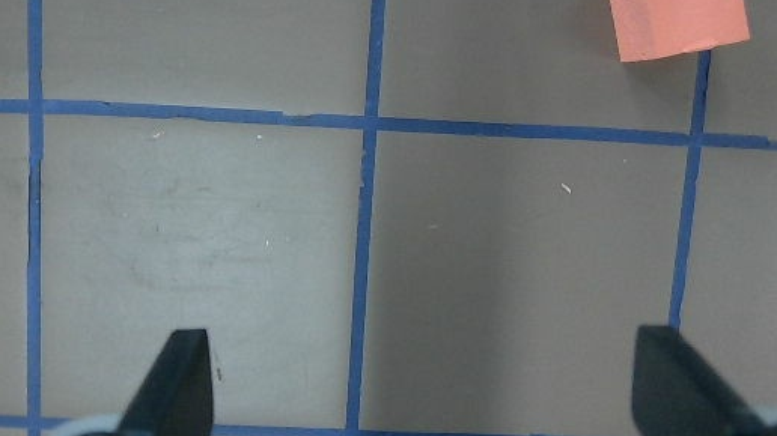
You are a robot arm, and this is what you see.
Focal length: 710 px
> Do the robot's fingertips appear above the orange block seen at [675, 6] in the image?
no
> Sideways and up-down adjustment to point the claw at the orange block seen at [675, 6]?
right 6.9 inches / up 3.2 inches
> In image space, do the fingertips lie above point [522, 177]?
no
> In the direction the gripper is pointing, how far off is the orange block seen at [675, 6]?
~12.4 inches
